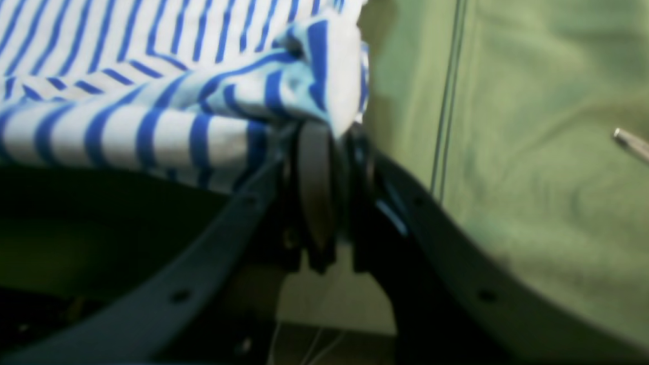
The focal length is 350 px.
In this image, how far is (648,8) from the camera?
0.279 m

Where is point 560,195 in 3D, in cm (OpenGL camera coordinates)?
(16.6, -0.9, -24.2)

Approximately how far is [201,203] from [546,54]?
287mm

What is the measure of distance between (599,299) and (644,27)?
227 mm

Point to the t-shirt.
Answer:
[116,38]

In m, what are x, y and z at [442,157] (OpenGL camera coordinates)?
(0.083, 0.018, -0.247)

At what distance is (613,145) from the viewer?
0.254m

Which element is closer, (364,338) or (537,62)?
(364,338)

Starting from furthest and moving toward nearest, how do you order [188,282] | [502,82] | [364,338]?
[502,82]
[364,338]
[188,282]

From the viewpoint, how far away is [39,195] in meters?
0.233

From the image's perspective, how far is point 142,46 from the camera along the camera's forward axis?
0.238 m

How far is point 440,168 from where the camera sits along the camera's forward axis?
244mm

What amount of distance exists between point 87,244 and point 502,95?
30.4cm

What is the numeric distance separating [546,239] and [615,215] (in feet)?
0.184

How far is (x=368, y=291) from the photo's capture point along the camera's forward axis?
21.9 centimetres

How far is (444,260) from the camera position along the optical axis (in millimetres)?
65

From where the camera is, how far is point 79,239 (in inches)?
8.88

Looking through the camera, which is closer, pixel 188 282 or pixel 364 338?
pixel 188 282
